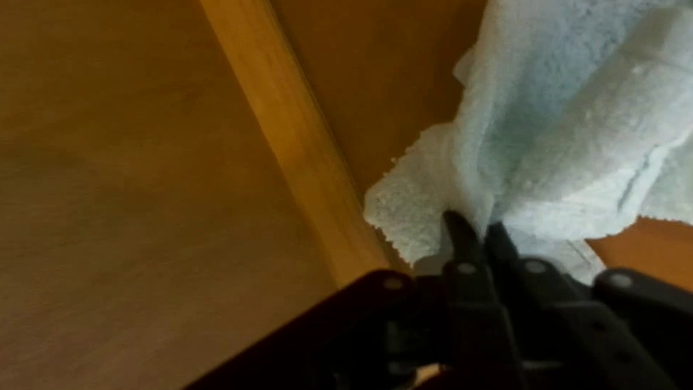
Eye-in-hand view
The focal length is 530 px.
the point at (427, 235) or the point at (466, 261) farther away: The point at (427, 235)
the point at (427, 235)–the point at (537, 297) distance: 6.0 cm
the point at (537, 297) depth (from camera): 11.2 cm
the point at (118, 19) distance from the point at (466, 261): 19.6 cm
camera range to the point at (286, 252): 26.1 cm
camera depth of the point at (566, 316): 9.9 cm
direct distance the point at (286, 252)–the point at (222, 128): 6.8 cm
